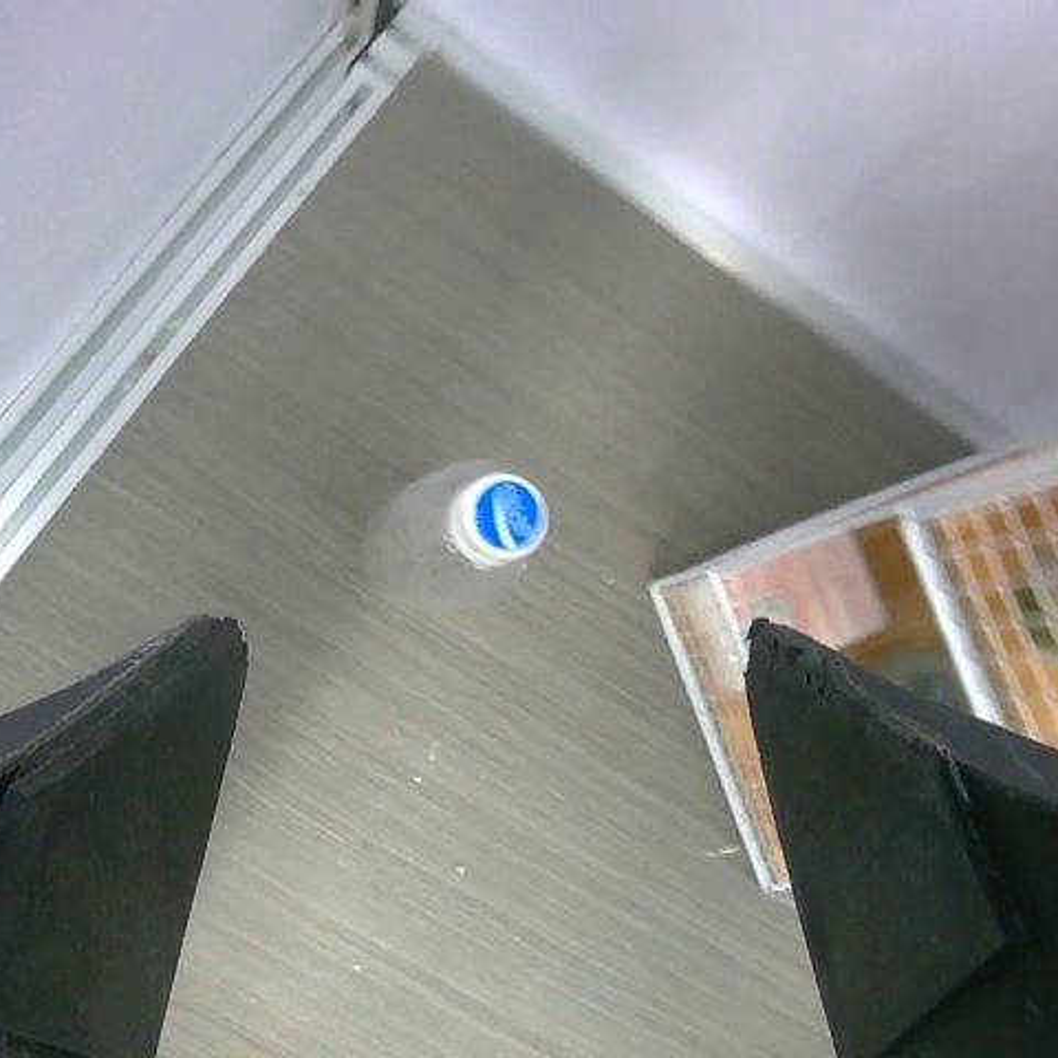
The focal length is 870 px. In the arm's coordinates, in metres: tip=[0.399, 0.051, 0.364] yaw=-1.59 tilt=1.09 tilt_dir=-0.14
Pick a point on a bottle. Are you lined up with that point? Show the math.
Bottle: pixel (455, 538)
Where the gripper would land if lowered vertically: (355, 686)
Gap right in the picture: about 0.020 m
Gap up in the picture: about 0.046 m
Picture right, in the arm's axes = (cos(yaw), sin(yaw)) = (cos(-1.59), sin(-1.59)) = (-0.019, -1.000)
Picture up, in the arm's axes = (-sin(yaw), cos(yaw)) = (1.000, -0.019)
Move = gap right * picture right + gap up * picture up = 0.020 * (-0.019, -1.000) + 0.046 * (1.000, -0.019) = (0.046, -0.021) m
New position = tip + move = (0.399, 0.051) + (0.046, -0.021) = (0.445, 0.030) m
Length of the move = sqrt(0.046^2 + (-0.021)^2) = 0.051 m
Lined up (within 0.02 m)? 0.051 >= 0.02, so no
